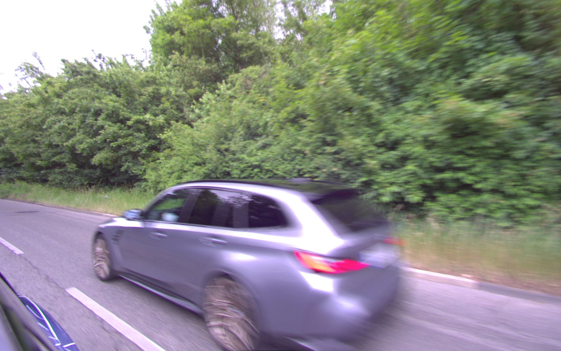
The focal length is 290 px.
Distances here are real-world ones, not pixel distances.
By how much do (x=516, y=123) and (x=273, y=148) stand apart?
5.35 meters

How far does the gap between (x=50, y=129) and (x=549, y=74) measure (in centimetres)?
2246

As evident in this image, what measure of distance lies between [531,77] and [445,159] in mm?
1738

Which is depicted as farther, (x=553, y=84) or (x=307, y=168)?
(x=307, y=168)

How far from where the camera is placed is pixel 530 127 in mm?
4263

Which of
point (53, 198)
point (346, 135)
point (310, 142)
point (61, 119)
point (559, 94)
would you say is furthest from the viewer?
point (61, 119)

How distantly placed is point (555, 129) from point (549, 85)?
972 millimetres

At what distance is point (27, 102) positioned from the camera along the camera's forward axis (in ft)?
64.1

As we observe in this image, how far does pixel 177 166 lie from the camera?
11468mm

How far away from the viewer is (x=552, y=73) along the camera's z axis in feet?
15.3

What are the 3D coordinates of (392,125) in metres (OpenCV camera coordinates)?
(2.30, -0.95, 5.77)

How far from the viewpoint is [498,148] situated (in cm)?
465

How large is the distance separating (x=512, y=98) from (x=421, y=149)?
4.83 feet

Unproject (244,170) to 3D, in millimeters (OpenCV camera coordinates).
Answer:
(-904, -106, 8343)

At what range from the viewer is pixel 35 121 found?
66.0 ft

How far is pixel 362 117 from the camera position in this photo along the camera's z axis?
682cm

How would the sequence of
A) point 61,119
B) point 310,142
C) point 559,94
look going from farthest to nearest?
point 61,119
point 310,142
point 559,94

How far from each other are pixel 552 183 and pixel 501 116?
122cm

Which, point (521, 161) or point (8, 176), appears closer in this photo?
point (521, 161)

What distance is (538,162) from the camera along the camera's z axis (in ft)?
14.1

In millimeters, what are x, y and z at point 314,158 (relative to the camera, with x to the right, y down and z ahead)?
(961, -397, 7262)

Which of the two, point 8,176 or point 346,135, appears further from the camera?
point 8,176

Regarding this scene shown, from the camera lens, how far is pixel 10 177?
23647mm
